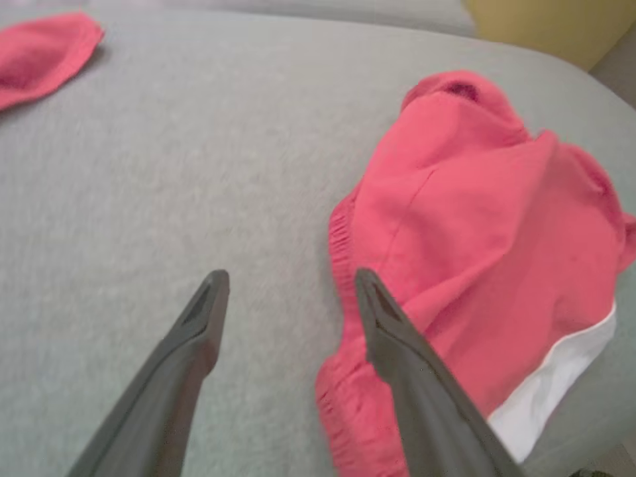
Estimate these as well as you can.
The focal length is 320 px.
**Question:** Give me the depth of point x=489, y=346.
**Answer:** The depth is 16.0 centimeters.

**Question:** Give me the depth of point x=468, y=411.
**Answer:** The depth is 6.2 centimeters.

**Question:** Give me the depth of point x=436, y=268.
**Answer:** The depth is 14.9 centimeters.

